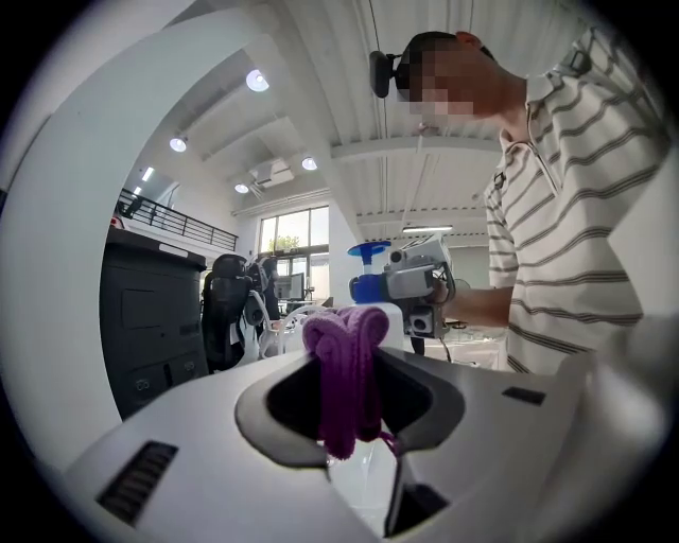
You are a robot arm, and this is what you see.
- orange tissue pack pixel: Not in view.
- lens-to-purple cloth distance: 0.08 meters.
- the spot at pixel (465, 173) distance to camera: 2.00 meters.
